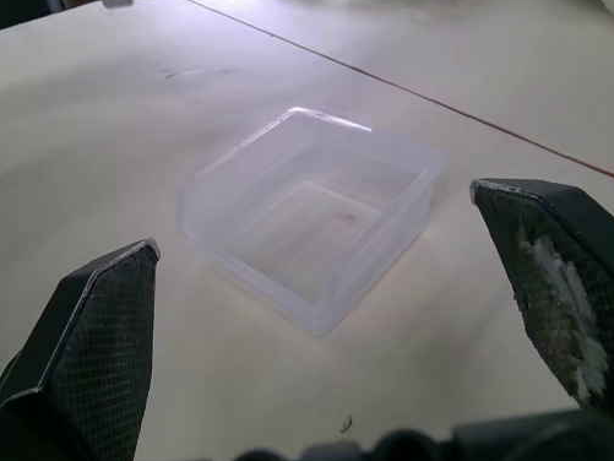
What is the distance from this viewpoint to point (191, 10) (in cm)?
56.8

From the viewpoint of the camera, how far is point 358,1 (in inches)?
21.44

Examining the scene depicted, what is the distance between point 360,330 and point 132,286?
0.456 ft

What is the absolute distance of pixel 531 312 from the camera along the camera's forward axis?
85 mm

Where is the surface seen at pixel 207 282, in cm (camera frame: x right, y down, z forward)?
(-4.8, 2.5, 23.4)

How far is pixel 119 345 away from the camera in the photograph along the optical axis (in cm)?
7.7

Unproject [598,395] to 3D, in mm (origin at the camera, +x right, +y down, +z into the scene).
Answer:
(39, 22, 68)

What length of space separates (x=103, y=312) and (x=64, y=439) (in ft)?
0.063

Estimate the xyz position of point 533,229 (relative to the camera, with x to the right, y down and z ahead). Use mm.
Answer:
(36, 0, 80)

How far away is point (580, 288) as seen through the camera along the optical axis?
2.75 inches

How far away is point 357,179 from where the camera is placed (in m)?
0.298

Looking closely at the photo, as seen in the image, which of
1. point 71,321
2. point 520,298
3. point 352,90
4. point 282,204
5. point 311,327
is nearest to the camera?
point 71,321

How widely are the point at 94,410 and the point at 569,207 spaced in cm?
7.5

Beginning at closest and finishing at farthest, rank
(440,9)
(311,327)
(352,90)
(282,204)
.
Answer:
1. (311,327)
2. (282,204)
3. (352,90)
4. (440,9)

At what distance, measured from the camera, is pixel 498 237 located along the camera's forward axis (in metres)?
0.095

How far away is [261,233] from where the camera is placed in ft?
0.855

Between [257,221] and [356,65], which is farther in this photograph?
[356,65]

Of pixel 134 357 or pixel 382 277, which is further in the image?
pixel 382 277

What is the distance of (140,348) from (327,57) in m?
0.414

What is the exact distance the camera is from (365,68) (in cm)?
42.7

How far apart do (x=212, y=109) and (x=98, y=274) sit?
1.045 ft

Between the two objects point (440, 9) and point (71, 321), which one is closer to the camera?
point (71, 321)
